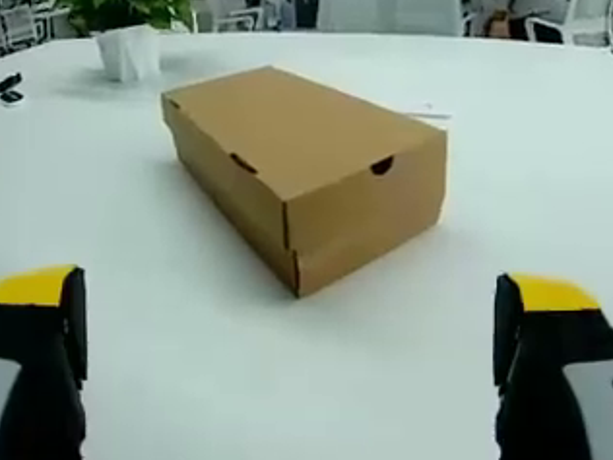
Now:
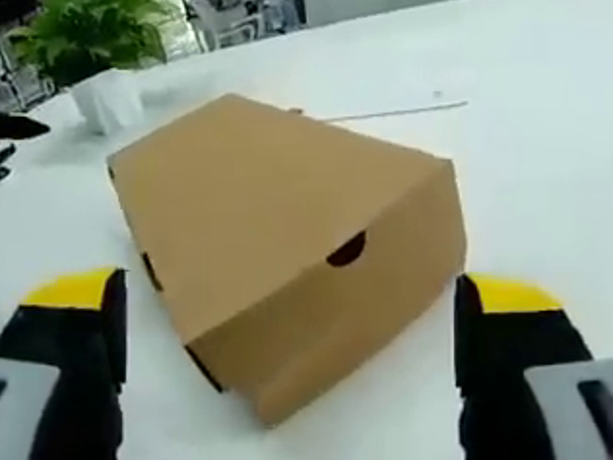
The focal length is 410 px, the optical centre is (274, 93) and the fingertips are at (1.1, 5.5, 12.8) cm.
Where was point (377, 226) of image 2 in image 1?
[399, 157]
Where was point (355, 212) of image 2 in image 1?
[384, 147]
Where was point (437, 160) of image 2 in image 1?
[437, 130]
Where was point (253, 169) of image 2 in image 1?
[303, 116]
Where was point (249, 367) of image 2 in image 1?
[312, 230]
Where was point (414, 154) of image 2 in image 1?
[421, 124]
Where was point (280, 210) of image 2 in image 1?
[331, 140]
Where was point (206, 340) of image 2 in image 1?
[296, 202]
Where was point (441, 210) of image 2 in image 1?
[436, 164]
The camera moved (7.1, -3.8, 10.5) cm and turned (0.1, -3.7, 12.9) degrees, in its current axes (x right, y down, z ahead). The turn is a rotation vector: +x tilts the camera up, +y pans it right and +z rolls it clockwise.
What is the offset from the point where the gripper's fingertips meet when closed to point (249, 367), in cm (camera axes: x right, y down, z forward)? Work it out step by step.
Match in image 1: (312, 230)
Lens distortion: too large to triangulate
Depth by eye: about 15.0 cm
Right of the camera: about -1.1 cm
Down from the camera: about 12.0 cm
Offset = (right, down, depth) - fingertips = (-1.1, 12.0, 15.0) - (1.1, 5.5, 12.8) = (-2.2, 6.5, 2.2) cm
Would closing now pinch that exact spot? no
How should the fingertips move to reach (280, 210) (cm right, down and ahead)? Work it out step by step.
Match in image 1: (331, 140)
Lens distortion: small
Without the rotation = (331, 140) rotated by (-0.1, 3.7, -12.9) degrees = (367, 124)
Disparity in x = 367 - 280 = 87 px
Pixels from centre = 367 - 274 = 93 px
Depth = (focal length * move right - pixels from centre * move ahead) / disparity = (410 * 7.1 - 93 * 10.5) / 87 = (2911 - 976.5) / 87 = 1934.5 / 87 = 22.2 cm
Right of the camera: about 0.3 cm
Down from the camera: about 6.5 cm
Offset = (right, down, depth) - fingertips = (0.3, 6.5, 22.2) - (1.1, 5.5, 12.8) = (-0.8, 1.0, 9.4) cm
Would closing now pinch that exact spot? no
